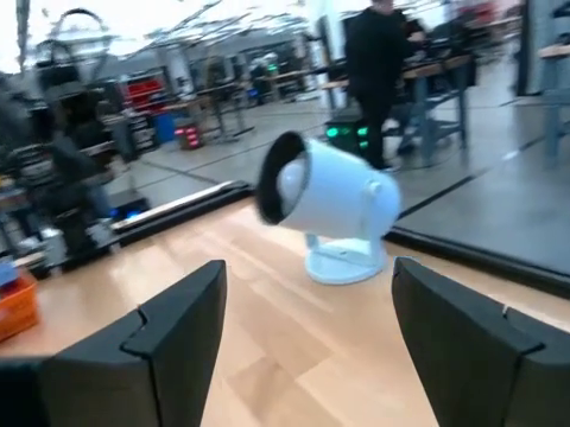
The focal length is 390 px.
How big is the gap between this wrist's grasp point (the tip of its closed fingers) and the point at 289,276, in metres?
0.408

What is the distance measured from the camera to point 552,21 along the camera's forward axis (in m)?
2.772

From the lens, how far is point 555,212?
224.9 centimetres

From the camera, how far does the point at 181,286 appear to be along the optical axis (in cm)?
8.6

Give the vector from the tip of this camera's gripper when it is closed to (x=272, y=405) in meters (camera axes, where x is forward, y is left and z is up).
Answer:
(0.213, 0.019, -0.142)

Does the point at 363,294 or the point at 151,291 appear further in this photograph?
the point at 151,291

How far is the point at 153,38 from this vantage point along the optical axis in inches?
197.33

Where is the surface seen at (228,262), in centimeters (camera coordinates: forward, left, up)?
(58.9, 8.7, -7.5)

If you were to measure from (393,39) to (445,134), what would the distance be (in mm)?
1067

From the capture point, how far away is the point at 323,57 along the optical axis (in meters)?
4.386

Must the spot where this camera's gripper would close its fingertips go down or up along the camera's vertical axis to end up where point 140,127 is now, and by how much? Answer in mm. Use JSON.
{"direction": "up", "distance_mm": 140}

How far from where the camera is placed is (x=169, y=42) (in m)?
5.085

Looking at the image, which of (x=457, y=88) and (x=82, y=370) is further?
(x=457, y=88)

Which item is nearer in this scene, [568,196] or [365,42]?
[568,196]

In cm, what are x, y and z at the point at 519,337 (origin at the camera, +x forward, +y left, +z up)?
(6.4, -3.8, -2.0)

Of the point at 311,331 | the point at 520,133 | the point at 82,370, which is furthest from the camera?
the point at 520,133

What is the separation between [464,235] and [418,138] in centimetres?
160.7

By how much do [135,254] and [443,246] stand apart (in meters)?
0.520

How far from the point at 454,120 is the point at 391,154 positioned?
0.662 m

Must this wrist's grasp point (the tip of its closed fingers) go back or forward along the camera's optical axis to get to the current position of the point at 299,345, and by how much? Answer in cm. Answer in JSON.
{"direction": "forward", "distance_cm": 27.4}

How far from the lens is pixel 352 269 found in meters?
0.475

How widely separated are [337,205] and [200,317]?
34.9 centimetres

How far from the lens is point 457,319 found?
0.075m

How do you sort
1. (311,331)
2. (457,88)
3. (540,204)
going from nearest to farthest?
1. (311,331)
2. (540,204)
3. (457,88)

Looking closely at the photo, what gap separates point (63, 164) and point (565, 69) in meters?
3.212

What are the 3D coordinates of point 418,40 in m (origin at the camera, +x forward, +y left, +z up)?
(3.201, -1.108, 1.436)

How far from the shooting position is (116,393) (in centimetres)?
4.9
